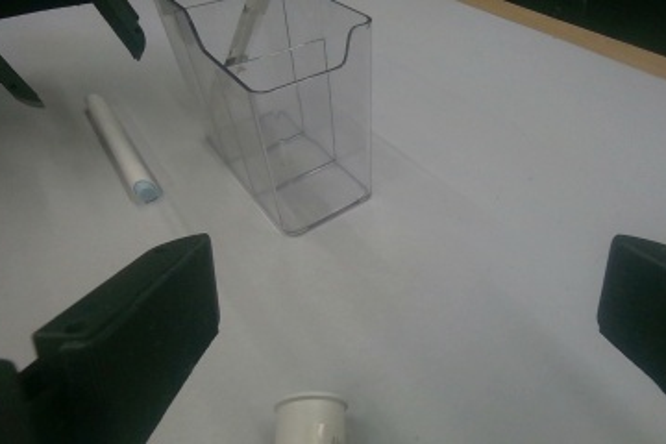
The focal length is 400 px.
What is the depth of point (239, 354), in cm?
17.5
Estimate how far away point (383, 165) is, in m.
0.266
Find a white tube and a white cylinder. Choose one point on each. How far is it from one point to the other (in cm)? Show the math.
White tube: pixel (139, 180), depth ≈ 24.0 cm
White cylinder: pixel (311, 411), depth ≈ 13.5 cm
Offset across the image ≈ 14.7 cm
Depth offset = 24.0 - 13.5 = 10.5 cm
Total distance = √(offset across the image² + depth offset²) = √(14.7² + 10.5²) = 18.1 cm
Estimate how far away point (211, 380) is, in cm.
16.6
